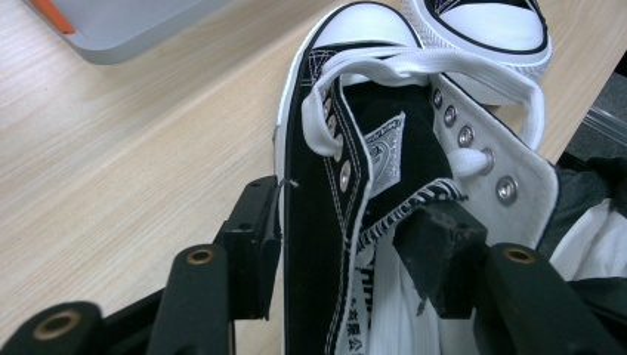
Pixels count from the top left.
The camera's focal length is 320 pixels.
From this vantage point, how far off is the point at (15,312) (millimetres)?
It's about 142 mm away.
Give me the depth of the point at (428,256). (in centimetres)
The camera is 7.7 cm from the point at (428,256).
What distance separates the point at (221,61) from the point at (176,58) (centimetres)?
approx 3.1 cm
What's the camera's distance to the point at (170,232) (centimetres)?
Maybe 16.4 cm.
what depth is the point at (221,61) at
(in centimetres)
I'd say 22.3 cm.
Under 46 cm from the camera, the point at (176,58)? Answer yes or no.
Yes
